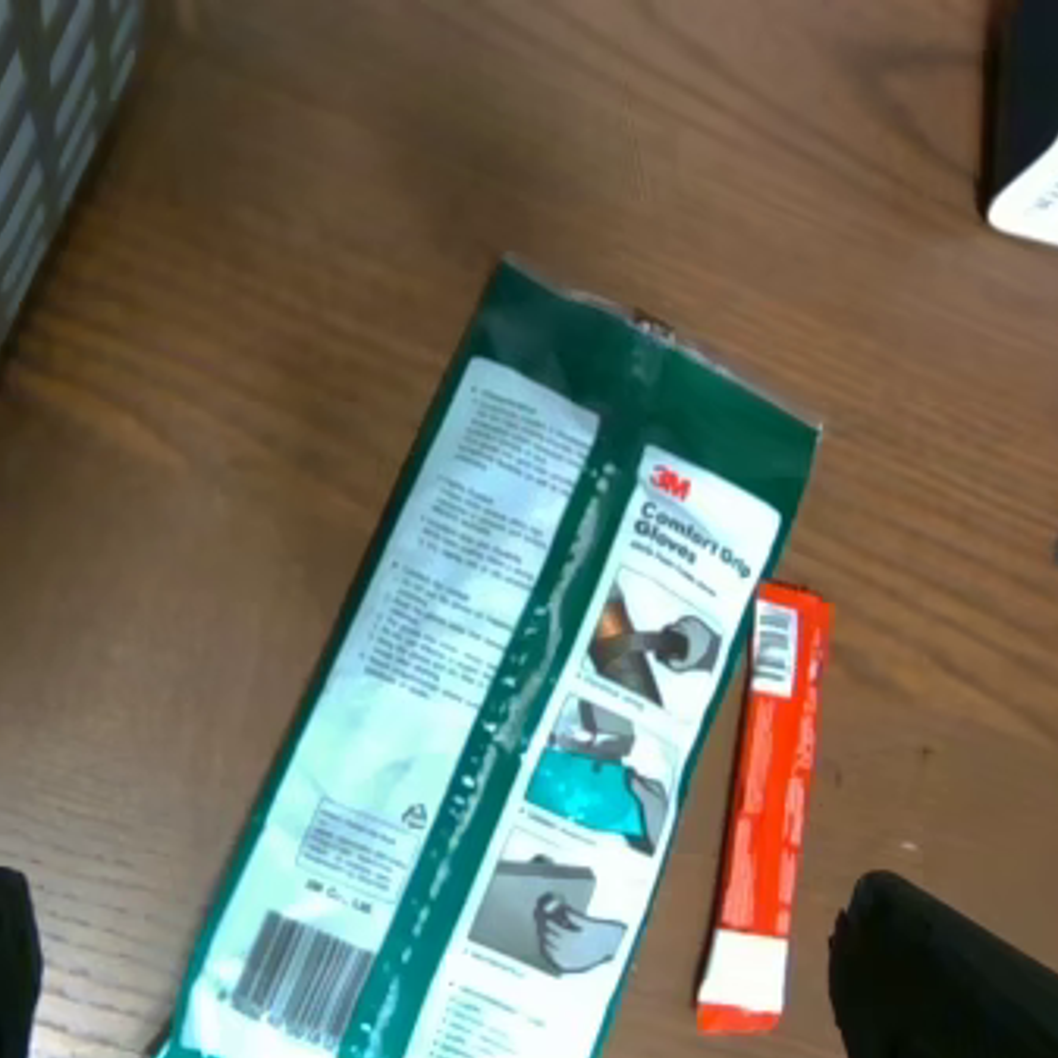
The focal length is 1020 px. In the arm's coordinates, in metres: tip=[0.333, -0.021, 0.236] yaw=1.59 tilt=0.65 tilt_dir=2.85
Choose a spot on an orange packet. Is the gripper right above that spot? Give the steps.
Orange packet: at (792, 616)
Going straight down, the gripper lands at: (253, 783)
Error right in the image ~ 0.193 m
Error up in the image ~ 0.059 m
Image right, in the arm's axes = (cos(yaw), sin(yaw)) = (cos(1.59), sin(1.59)) = (-0.019, 1.000)
Image up, in the arm's axes = (-sin(yaw), cos(yaw)) = (-1.000, -0.019)
Move = error right * image right + error up * image up = 0.193 * (-0.019, 1.000) + 0.059 * (-1.000, -0.019) = (-0.063, 0.192) m
Target = tip + move = (0.333, -0.021) + (-0.063, 0.192) = (0.270, 0.171) m
Length of the move = sqrt((-0.063)**2 + 0.192**2) = 0.202 m
Lined up (within 0.02 m)? 0.202 >= 0.02, so no
